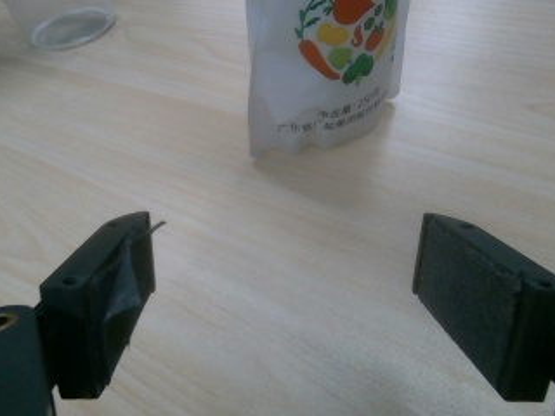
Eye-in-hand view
The carton near (328,70) has a depth from the camera of 16.2 centimetres.
The spot at pixel (408,233) is at a depth of 16.7 centimetres.
Measured point to point, the spot at pixel (417,349) and the carton near (328,70) are 11.5 centimetres apart.
The camera sees the spot at pixel (522,314) at a depth of 7.1 centimetres.
From where the picture was taken, the spot at pixel (87,120) is about 23.1 centimetres away.
Of the spot at pixel (257,26) and the spot at pixel (307,370), the one sitting further away is the spot at pixel (257,26).
